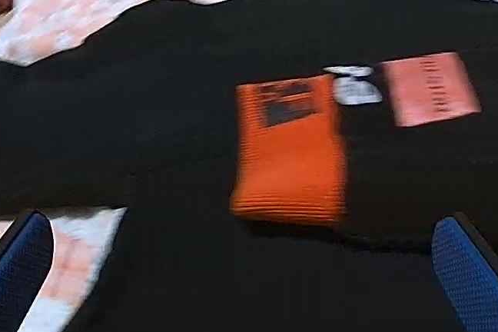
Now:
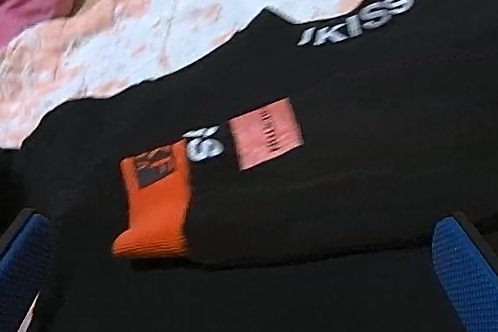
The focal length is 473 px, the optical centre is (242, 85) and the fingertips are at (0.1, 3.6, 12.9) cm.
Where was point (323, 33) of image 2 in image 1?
out of view
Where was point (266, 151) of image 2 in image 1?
[431, 110]
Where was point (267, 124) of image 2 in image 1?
[432, 78]
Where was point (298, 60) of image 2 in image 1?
[455, 12]
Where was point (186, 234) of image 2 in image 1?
[341, 200]
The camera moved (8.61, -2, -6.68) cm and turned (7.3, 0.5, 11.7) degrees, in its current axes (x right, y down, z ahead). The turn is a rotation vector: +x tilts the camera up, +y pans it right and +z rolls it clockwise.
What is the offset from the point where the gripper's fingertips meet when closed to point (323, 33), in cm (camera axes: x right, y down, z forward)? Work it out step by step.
Match in image 1: out of view, so can't triangulate
Depth by eye ≈ 36.7 cm
Right of the camera = (x - centre x) * depth / focal length = (323 - 242) * 36.7 / 473 = 6.3 cm
Down from the camera = (y - centre y) * depth / focal length = (33 - 85) * 36.7 / 473 = -4.0 cm
From the fingertips = (right, down, depth) - fingertips = (6.3, -4.0, 36.7) - (0.1, 3.6, 12.9) = (6.2, -7.6, 23.8) cm
If I closed now, would that point be between the fingertips? no
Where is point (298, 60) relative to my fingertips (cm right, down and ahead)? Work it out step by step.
Match in image 1: (455, 12)
Lens distortion: too large to triangulate
Depth by eye ≈ 35.4 cm
Right of the camera = (x - centre x) * depth / focal length = (298 - 242) * 35.4 / 473 = 4.2 cm
Down from the camera = (y - centre y) * depth / focal length = (60 - 85) * 35.4 / 473 = -1.9 cm
From the fingertips = (right, down, depth) - fingertips = (4.2, -1.9, 35.4) - (0.1, 3.6, 12.9) = (4.1, -5.5, 22.5) cm
If I closed now, would that point be between the fingertips? no
